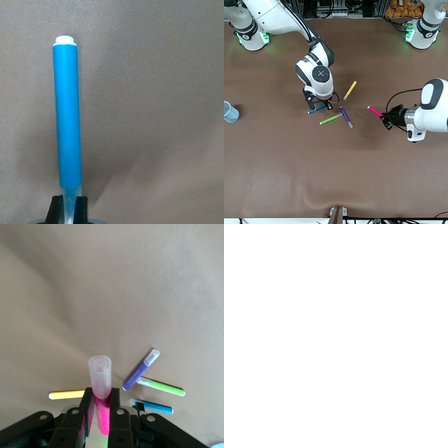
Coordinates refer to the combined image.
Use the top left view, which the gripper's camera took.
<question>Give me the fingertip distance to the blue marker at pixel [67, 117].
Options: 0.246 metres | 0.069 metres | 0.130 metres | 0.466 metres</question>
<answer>0.069 metres</answer>
